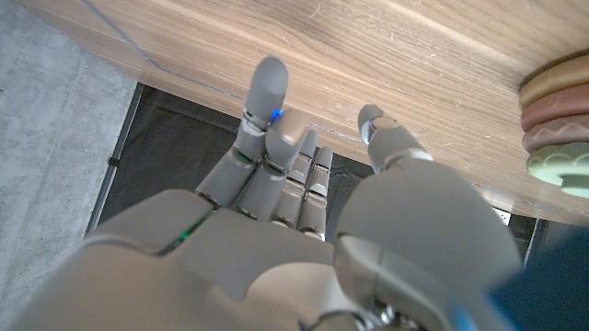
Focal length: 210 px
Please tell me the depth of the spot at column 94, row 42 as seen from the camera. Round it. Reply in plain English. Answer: The spot at column 94, row 42 appears at a camera distance of 44 cm.
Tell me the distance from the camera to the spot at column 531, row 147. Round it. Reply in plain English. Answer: Measured from the camera, the spot at column 531, row 147 is 16 cm away.
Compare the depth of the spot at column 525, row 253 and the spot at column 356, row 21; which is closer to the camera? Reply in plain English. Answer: The spot at column 525, row 253 and the spot at column 356, row 21 differ in depth, and the closer of them is the spot at column 356, row 21.
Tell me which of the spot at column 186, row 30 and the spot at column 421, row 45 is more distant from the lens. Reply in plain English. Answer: Of the spot at column 186, row 30 and the spot at column 421, row 45, the camera is farther from the spot at column 186, row 30.
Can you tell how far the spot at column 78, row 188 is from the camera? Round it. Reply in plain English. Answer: The z-distance from the camera to the spot at column 78, row 188 is 63 cm.
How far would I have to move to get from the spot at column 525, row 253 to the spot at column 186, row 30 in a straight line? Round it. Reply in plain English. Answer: The distance of the spot at column 525, row 253 from the spot at column 186, row 30 is about 124 cm.
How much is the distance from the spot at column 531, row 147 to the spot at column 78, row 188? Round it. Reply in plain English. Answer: The distance of the spot at column 531, row 147 from the spot at column 78, row 188 is about 97 cm.
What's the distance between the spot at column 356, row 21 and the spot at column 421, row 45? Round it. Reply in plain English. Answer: As the crow flies, the spot at column 356, row 21 to the spot at column 421, row 45 is 6 cm.
